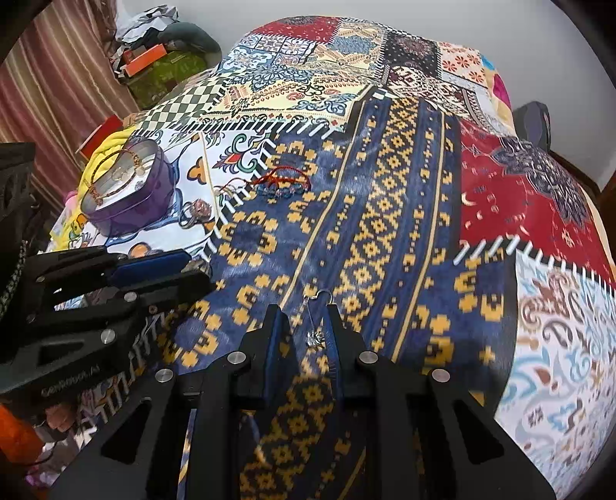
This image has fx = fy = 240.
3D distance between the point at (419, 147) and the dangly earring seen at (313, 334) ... 0.151 meters.
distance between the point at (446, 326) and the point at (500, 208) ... 0.081 meters.
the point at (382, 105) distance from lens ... 0.161 meters.
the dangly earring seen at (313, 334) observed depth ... 0.118 meters.
